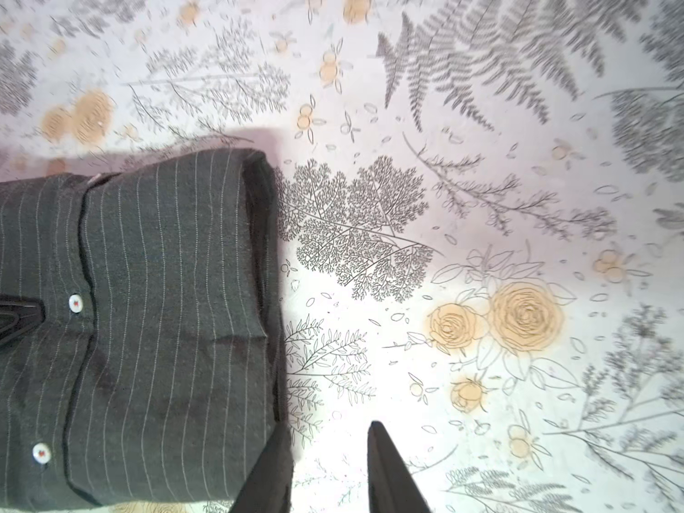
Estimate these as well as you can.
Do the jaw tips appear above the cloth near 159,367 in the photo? no
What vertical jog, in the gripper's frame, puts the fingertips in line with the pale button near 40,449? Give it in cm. down by 9.9 centimetres
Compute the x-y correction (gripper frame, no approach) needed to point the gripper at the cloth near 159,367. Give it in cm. left by 10.8 centimetres; down by 5.7 centimetres
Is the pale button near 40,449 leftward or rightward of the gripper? left
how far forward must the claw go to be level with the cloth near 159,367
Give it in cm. 8.9 centimetres
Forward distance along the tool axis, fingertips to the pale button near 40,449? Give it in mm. 67 millimetres
